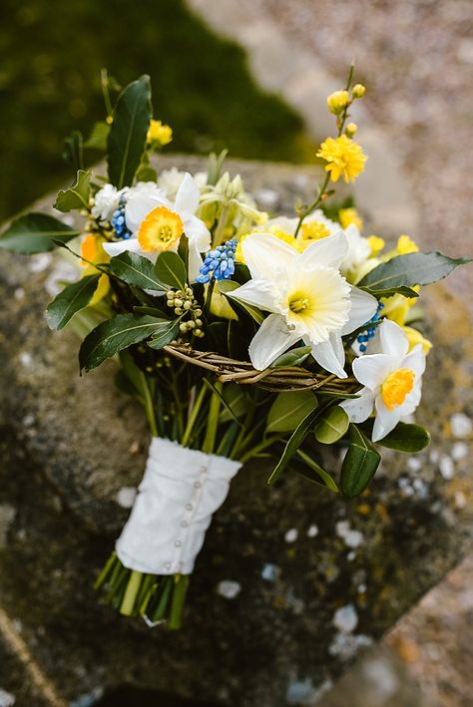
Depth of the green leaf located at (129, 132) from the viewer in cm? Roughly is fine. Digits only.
83
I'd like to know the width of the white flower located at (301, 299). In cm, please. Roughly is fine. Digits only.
9
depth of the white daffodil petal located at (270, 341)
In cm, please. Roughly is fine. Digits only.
74
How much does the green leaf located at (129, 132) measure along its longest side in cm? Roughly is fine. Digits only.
9
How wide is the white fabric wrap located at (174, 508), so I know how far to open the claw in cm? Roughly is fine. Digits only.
6
